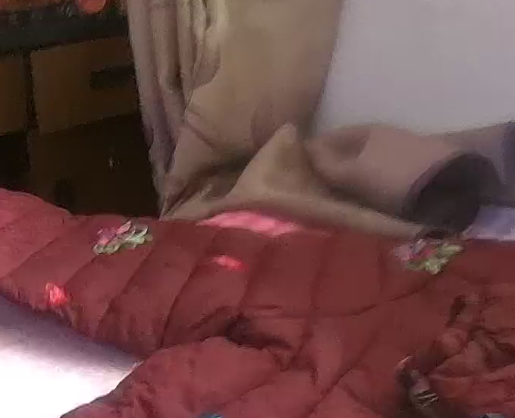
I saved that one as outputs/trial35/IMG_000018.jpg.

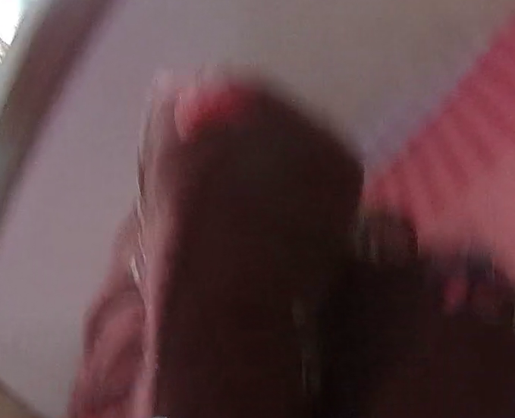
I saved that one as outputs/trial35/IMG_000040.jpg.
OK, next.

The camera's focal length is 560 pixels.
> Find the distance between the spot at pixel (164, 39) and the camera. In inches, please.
27.0 inches
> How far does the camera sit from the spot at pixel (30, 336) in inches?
35.7 inches
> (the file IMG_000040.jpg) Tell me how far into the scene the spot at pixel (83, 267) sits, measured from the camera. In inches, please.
32.8 inches
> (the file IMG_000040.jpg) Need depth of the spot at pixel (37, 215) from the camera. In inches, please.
31.9 inches
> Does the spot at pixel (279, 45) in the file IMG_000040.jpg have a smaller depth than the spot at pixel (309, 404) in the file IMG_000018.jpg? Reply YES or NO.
NO
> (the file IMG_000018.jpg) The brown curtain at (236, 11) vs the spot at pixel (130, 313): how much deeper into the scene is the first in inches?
15.3 inches
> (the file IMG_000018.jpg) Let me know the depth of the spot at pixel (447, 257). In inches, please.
17.3 inches
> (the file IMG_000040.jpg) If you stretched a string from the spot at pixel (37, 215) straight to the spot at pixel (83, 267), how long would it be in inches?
4.1 inches
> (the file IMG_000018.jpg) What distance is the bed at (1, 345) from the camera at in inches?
14.8 inches
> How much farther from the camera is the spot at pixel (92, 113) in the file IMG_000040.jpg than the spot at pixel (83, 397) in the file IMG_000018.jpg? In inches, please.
16.4 inches
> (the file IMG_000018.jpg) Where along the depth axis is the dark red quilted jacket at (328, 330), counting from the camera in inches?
13.2 inches
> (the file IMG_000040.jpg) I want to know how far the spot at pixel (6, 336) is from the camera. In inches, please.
36.3 inches
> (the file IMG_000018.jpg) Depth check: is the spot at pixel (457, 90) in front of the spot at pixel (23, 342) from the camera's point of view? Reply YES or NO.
NO
